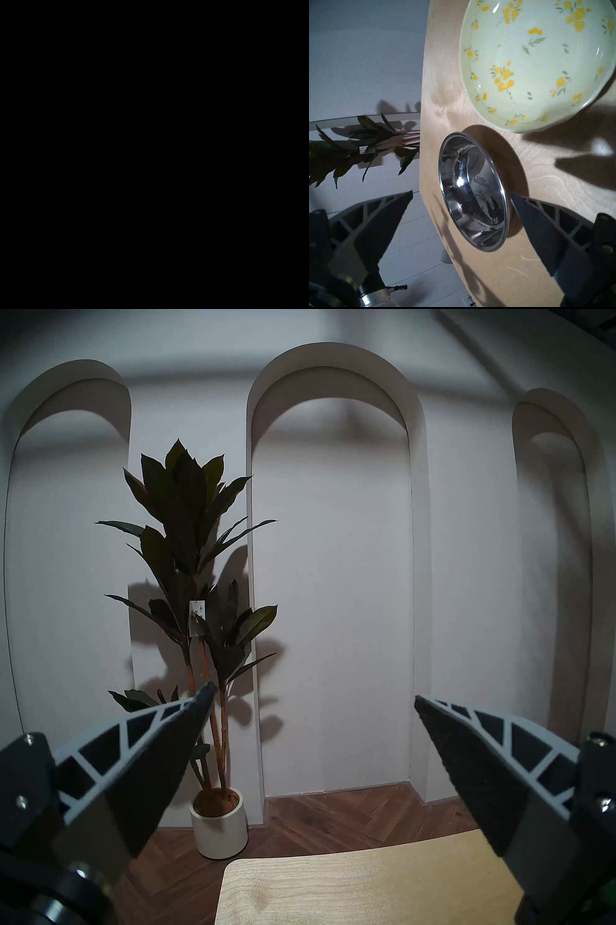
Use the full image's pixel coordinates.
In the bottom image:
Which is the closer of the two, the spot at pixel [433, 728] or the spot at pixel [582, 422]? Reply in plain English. Should be the spot at pixel [433, 728].
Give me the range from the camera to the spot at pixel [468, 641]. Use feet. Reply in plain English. Depth: 4.4 feet.
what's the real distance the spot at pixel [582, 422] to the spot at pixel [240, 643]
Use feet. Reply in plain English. approx 7.6 feet
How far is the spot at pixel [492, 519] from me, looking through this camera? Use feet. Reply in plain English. I'd say 4.3 feet.
